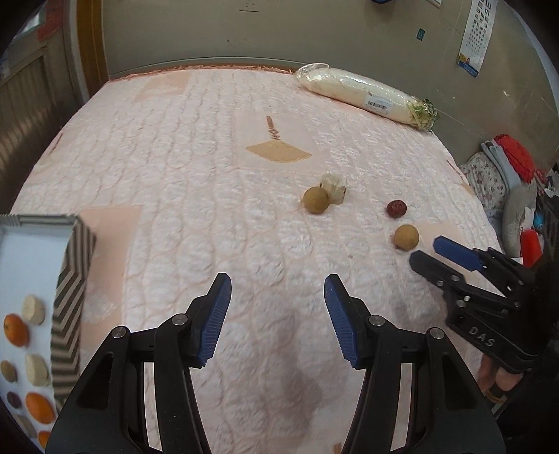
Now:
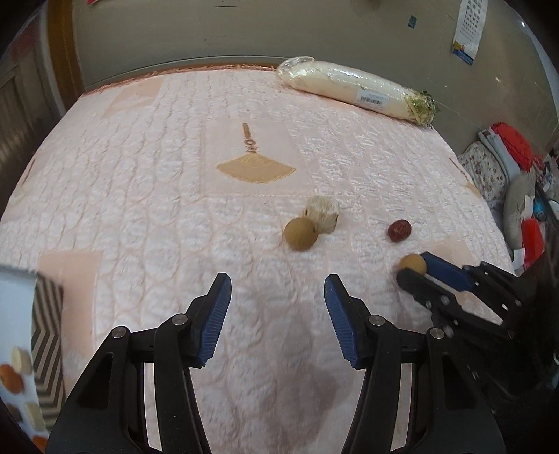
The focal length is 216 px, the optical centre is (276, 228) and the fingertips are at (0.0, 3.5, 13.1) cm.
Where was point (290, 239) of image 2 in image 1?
[308, 203]
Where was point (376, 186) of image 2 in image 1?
[377, 174]
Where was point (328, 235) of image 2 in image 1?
[338, 205]
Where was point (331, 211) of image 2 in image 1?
[340, 184]
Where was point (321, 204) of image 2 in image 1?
[333, 179]
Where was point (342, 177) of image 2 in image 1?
[350, 164]
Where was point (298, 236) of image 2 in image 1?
[314, 199]
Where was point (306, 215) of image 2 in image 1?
[320, 187]
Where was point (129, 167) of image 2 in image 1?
[167, 142]
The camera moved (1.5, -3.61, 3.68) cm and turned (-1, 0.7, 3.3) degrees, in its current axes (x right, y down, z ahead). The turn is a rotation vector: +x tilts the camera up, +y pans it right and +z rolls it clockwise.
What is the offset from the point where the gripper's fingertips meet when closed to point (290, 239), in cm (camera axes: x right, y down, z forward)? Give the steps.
Same point in image 1: (308, 203)
Lens distortion: small
With the camera's turn undone = (308, 203) rotated by (1, -0.7, -3.3) degrees = (304, 197)
Disparity in y = 197 - 239 = -42 px
Pixels from centre = 197 - 228 = -31 px
Depth = (focal length × move down - pixels from centre × move ahead) / disparity = (216 × (-3.61) - (-31) × 3.68) / (-42) = (-779.76 - (-114.08)) / (-42) = -665.68 / (-42) = 15.8 cm
Right of the camera = (x - centre x) × depth / focal length = (290 - 276) × 15.8 / 216 = 1.0 cm
Down from the camera = (y - centre y) × depth / focal length = (239 - 228) × 15.8 / 216 = 0.8 cm
Offset = (right, down, depth) - fingertips = (1.0, 0.8, 15.8) - (0.0, 3.5, 13.1) = (1.0, -2.7, 2.7) cm
Is that point where the fingertips would close? no
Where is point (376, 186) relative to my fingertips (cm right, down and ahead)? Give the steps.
Same point in image 1: (377, 174)
Lens distortion: too large to triangulate
Estimated depth ≈ 21.9 cm
Right of the camera ≈ 11.1 cm
Down from the camera ≈ -4.6 cm
Offset = (right, down, depth) - fingertips = (11.1, -4.6, 21.9) - (0.0, 3.5, 13.1) = (11.1, -8.1, 8.8) cm
Is that point where the fingertips would close? no
